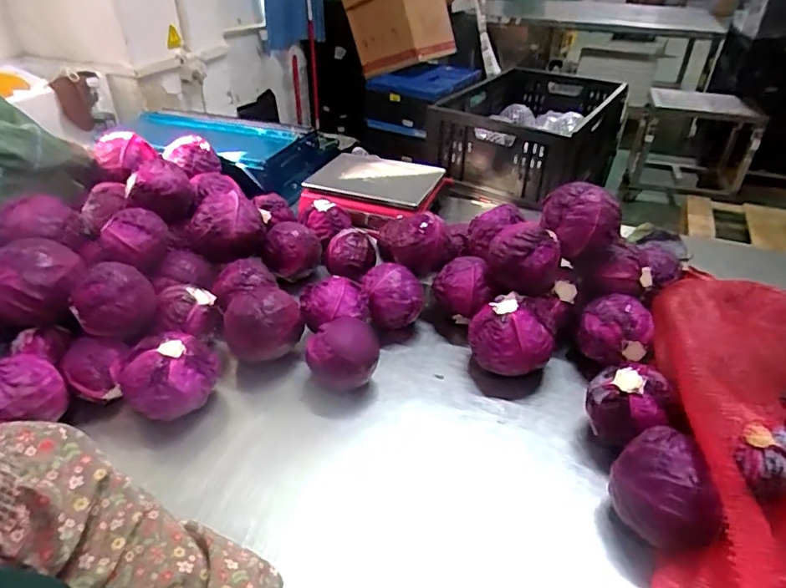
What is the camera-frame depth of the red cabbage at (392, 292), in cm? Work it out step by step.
Edges: (392, 262), (392, 330)
Physical size across the view ≈ 12.4 cm
Size in the image = 330 − 262 = 68 px
Focal length ≈ 520 px
Depth = focal length × physical size / size in the image = 520 × 12.4 / 68 = 94.8 cm
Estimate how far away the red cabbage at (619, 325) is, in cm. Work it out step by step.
Edges: (575, 331), (653, 331)
Physical size across the view ≈ 12.7 cm
Size in the image = 653 − 575 = 78 px
Depth = focal length × physical size / size in the image = 520 × 12.7 / 78 = 84.7 cm
